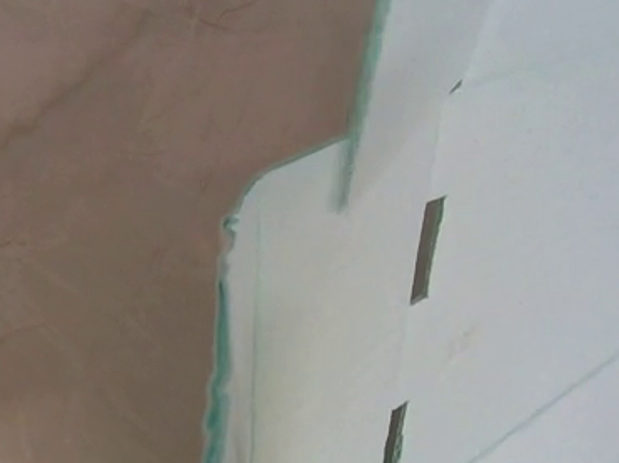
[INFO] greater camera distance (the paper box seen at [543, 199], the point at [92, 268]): The paper box seen at [543, 199].
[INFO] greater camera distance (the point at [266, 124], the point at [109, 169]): The point at [266, 124].
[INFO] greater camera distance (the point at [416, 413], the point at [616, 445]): The point at [616, 445].
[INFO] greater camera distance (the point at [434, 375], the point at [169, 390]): The point at [434, 375].
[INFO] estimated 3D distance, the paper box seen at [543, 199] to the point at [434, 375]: 0.059 m.
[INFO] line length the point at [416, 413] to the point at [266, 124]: 0.081 m.
